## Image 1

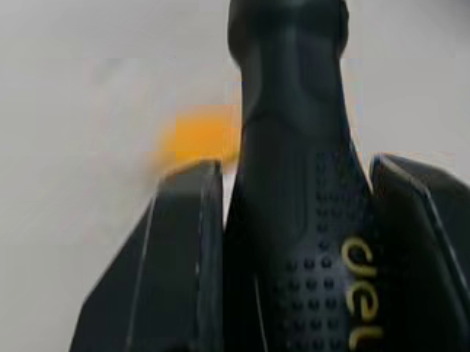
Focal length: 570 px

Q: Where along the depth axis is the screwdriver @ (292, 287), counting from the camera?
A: roughly 7.0 centimeters
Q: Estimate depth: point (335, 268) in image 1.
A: roughly 7.0 centimeters
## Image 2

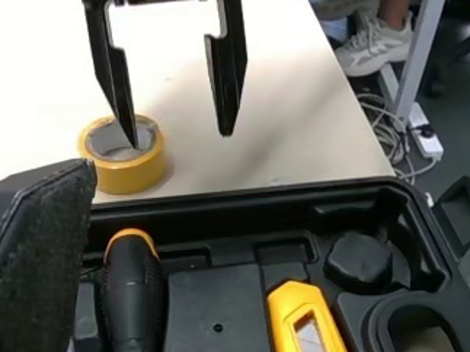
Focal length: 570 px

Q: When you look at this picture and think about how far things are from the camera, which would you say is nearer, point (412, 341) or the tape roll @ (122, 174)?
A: point (412, 341)
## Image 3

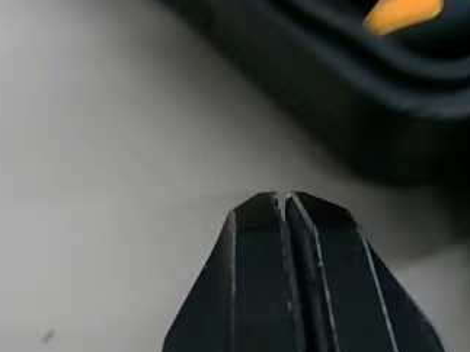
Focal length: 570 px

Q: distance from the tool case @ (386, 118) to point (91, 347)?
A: roughly 6.2 centimeters
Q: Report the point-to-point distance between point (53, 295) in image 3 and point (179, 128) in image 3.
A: roughly 4.0 centimeters
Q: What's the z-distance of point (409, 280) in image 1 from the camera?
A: roughly 6.7 centimeters
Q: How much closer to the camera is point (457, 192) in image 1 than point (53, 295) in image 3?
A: 3.6 centimeters
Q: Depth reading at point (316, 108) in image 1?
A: roughly 8.5 centimeters
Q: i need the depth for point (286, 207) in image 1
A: roughly 7.7 centimeters
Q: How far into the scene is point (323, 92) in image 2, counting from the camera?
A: roughly 42.1 centimeters
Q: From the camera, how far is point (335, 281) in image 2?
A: roughly 26.6 centimeters
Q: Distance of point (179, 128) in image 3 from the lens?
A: roughly 11.6 centimeters
